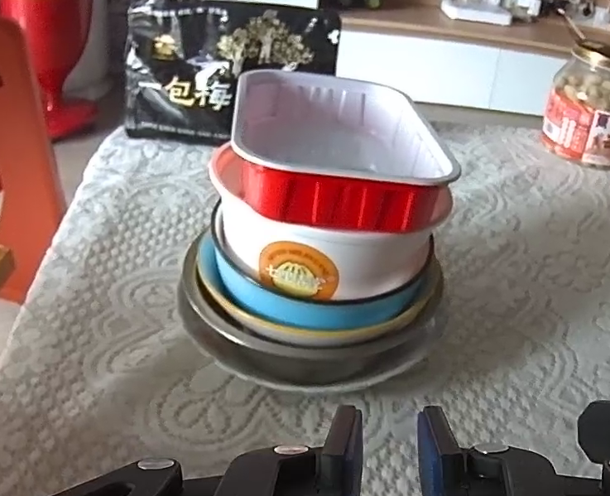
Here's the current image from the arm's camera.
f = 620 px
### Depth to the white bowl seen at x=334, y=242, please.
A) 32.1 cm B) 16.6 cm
A

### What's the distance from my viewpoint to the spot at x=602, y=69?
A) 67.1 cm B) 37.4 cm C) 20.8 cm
A

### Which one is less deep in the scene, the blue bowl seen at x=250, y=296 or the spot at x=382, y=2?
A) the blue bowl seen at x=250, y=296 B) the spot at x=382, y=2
A

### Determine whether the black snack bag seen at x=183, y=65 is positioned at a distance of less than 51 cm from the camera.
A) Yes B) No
B

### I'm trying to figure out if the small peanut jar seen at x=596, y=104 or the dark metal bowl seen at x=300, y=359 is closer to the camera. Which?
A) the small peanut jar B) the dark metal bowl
B

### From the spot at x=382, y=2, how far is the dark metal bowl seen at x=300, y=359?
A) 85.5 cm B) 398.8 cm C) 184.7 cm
C

